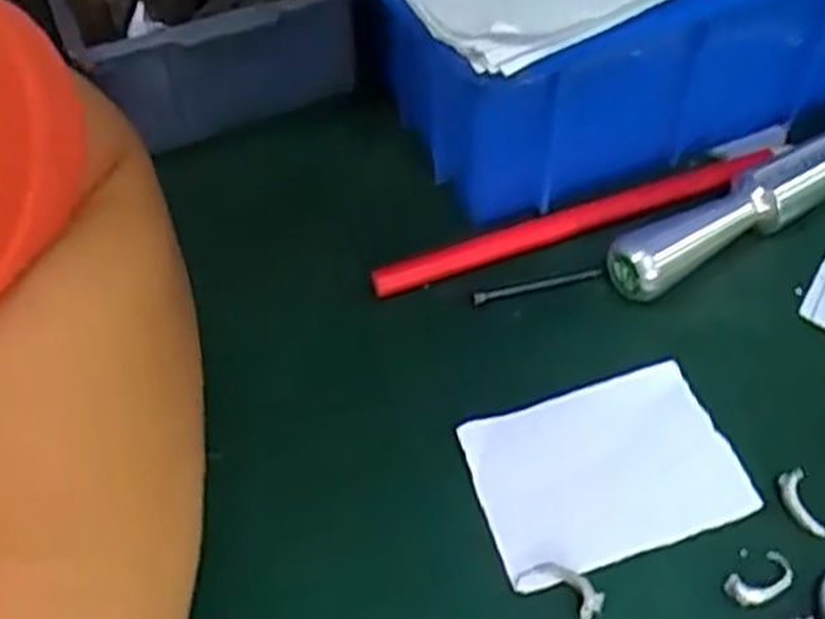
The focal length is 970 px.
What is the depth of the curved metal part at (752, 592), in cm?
26.6
